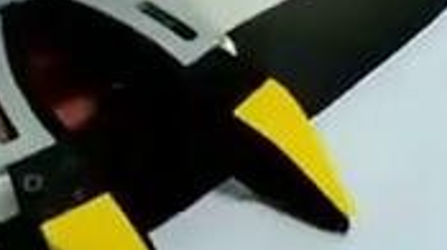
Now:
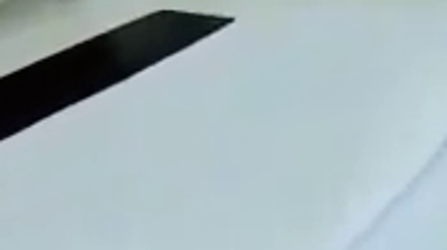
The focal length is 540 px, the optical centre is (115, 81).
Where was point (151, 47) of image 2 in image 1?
out of view
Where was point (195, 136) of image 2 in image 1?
out of view
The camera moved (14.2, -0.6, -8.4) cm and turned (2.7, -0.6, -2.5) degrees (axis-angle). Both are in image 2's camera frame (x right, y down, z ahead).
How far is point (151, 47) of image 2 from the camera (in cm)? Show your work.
Match in image 1: out of view, so can't triangulate
Depth by eye ≈ 36.2 cm
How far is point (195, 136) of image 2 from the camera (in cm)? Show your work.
Match in image 1: out of view, so can't triangulate
Depth by eye ≈ 23.3 cm
